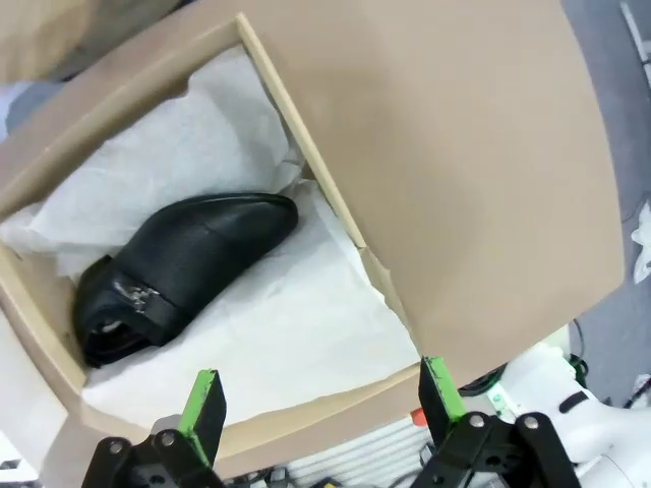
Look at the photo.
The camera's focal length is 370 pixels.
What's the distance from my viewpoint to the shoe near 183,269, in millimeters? 319 mm.
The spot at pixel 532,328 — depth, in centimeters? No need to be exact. 48 cm.
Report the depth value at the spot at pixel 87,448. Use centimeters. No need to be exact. 48 cm.
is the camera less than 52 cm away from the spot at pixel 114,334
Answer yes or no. Yes.
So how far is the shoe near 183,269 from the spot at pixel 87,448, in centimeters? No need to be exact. 45 cm.
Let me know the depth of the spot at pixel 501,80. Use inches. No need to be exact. 15 in.
